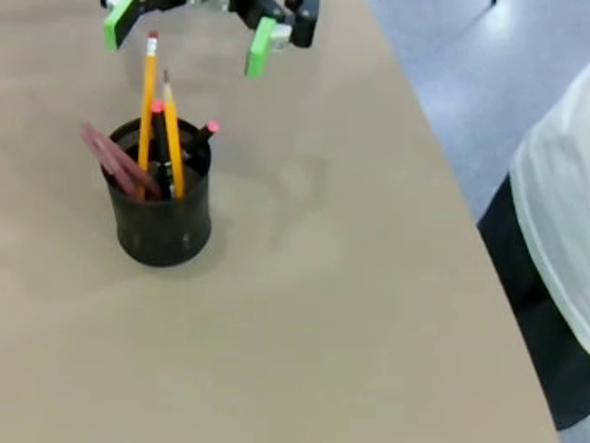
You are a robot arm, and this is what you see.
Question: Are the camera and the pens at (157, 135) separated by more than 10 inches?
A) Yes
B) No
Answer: A

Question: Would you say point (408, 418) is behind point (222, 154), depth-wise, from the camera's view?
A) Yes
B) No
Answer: B

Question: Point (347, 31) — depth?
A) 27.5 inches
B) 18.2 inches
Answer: A

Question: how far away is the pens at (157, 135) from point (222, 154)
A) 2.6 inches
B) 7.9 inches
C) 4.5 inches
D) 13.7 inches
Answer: C

